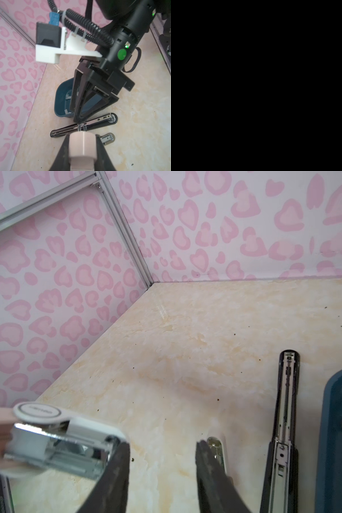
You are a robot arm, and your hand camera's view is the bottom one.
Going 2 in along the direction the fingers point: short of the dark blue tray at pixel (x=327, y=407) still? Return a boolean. True
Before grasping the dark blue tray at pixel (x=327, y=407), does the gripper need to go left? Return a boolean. False
